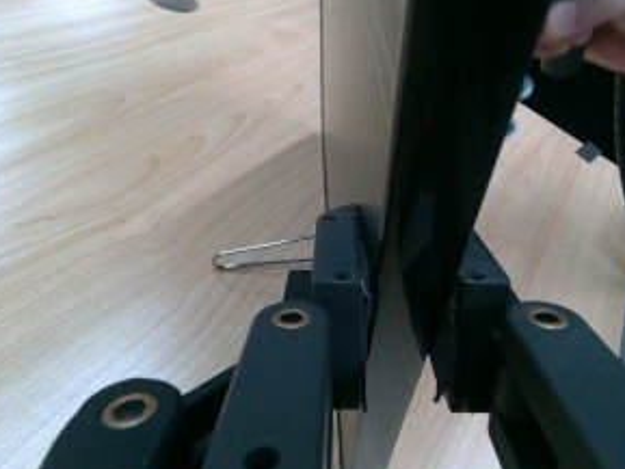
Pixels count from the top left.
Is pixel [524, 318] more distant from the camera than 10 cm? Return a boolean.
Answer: False
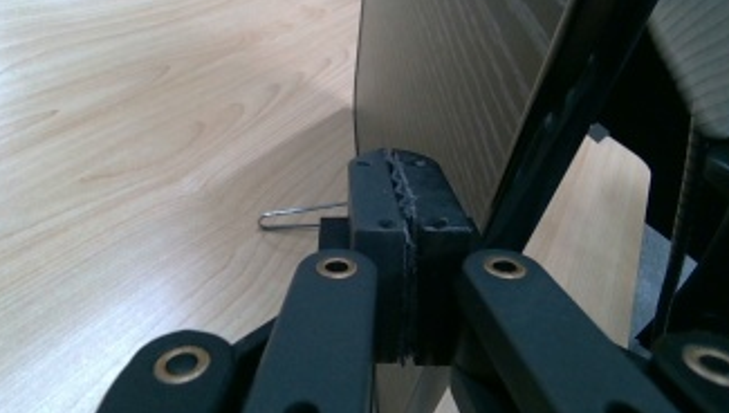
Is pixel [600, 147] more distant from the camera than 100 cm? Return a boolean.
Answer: False
